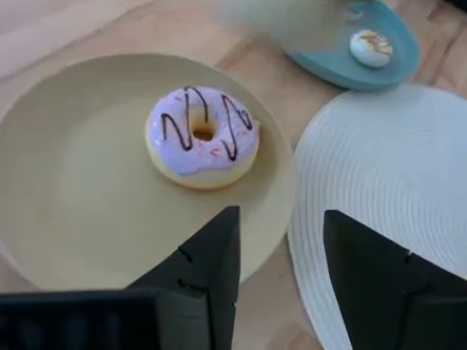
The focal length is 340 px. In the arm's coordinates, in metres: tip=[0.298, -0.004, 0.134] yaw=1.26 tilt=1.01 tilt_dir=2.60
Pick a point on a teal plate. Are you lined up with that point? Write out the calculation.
Teal plate: at (331, 64)
Where the gripper would land, going straight down: (198, 316)
Gap right in the picture ≈ 0.116 m
Gap up in the picture ≈ 0.262 m
Picture right, in the arm's axes = (cos(yaw), sin(yaw)) = (cos(1.26), sin(1.26)) = (0.306, 0.952)
Picture up, in the arm's axes = (-sin(yaw), cos(yaw)) = (-0.952, 0.306)
Move = gap right * picture right + gap up * picture up = 0.116 * (0.306, 0.952) + 0.262 * (-0.952, 0.306) = (-0.214, 0.191) m
Goal = tip + move = (0.298, -0.004) + (-0.214, 0.191) = (0.084, 0.187) m
Length of the move = sqrt((-0.214)^2 + 0.191^2) = 0.287 m
Lined up (within 0.02 m)? 0.287 >= 0.02, so no
